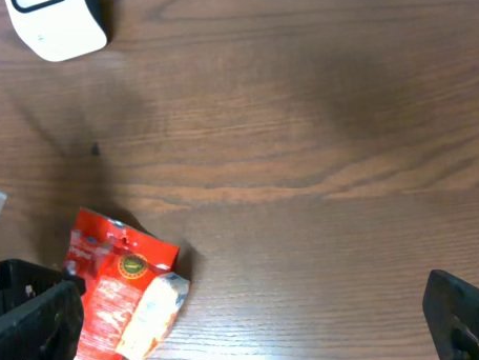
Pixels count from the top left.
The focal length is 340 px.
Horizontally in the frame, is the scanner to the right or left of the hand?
left

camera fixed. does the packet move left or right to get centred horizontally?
right

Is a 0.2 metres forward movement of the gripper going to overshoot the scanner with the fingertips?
no

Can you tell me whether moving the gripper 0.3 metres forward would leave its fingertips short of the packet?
no

